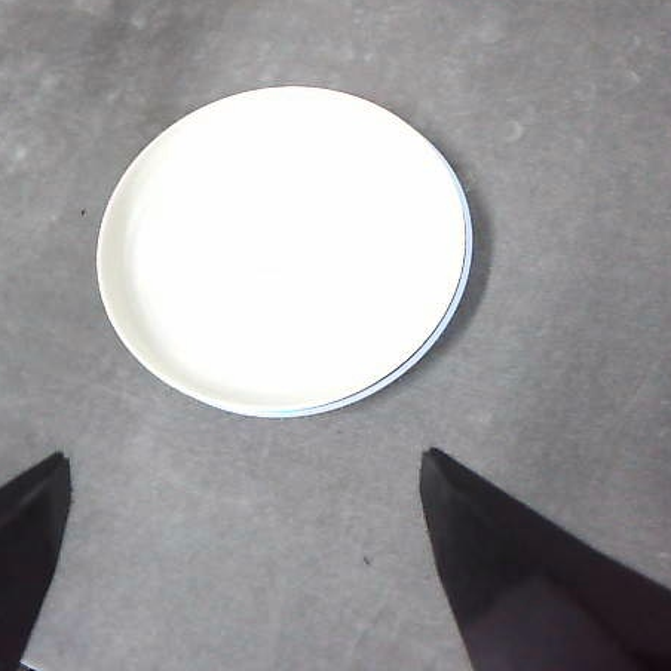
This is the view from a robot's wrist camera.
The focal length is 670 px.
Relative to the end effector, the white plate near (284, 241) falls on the right.
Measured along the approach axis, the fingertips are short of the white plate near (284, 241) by 29 centimeters.
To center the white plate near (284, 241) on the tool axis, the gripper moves 2 centimeters to the right and 3 centimeters down.
